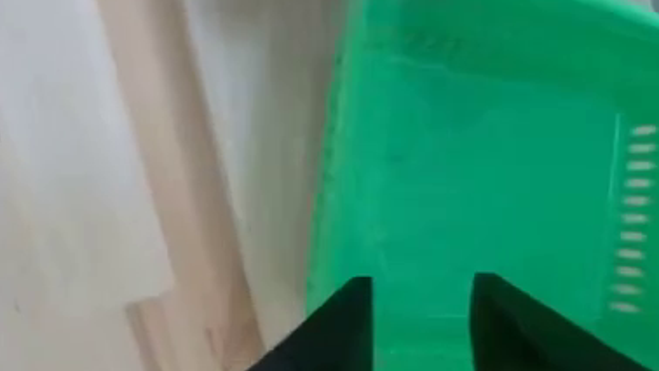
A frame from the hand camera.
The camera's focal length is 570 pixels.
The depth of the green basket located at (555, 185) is twenty-three centimetres.
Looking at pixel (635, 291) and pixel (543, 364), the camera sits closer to pixel (543, 364).
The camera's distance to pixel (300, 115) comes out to twenty centimetres.
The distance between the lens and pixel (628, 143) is twenty-three centimetres.
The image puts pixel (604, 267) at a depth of twenty-four centimetres.
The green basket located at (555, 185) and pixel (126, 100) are eighteen centimetres apart.
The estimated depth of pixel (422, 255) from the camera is twenty-one centimetres.
